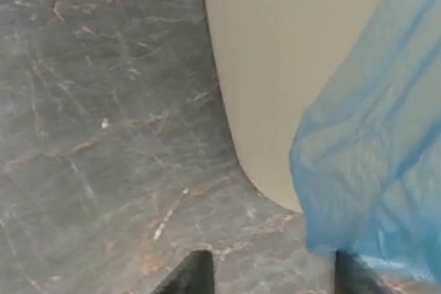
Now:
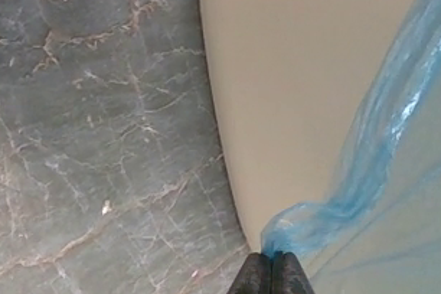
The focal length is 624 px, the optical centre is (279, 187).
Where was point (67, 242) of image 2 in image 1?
[76, 144]
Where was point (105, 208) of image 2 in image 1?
[104, 124]
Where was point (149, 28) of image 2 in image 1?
[126, 1]
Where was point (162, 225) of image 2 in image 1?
[151, 145]
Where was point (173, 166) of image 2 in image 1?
[157, 100]
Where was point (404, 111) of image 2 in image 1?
hidden
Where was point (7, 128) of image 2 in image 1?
[31, 58]
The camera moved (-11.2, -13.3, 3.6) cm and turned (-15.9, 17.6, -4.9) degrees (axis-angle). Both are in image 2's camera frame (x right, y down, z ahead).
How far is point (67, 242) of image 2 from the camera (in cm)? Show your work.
In image 1: (76, 144)
Lens distortion: small
With the camera's turn undone = (76, 144) rotated by (15.9, -17.6, 4.9) degrees = (-180, -96)
Disparity in y = -96 - 242 = -338 px
Pixels from centre = -96 - 187 = -283 px
Depth = (focal length * move down - pixels from centre * move ahead) / disparity = (624 * (-13.3) - (-283) * 3.6) / (-338) = (-8299.2 - (-1018.8)) / (-338) = -7280.4 / (-338) = 21.5 cm
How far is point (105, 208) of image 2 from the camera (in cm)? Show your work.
In image 1: (104, 124)
Lens distortion: small
With the camera's turn undone = (104, 124) rotated by (15.9, -17.6, 4.9) degrees = (-141, -117)
Disparity in y = -117 - 208 = -325 px
Pixels from centre = -117 - 187 = -304 px
Depth = (focal length * move down - pixels from centre * move ahead) / disparity = (624 * (-13.3) - (-304) * 3.6) / (-325) = (-8299.2 - (-1094.4)) / (-325) = -7204.8 / (-325) = 22.2 cm
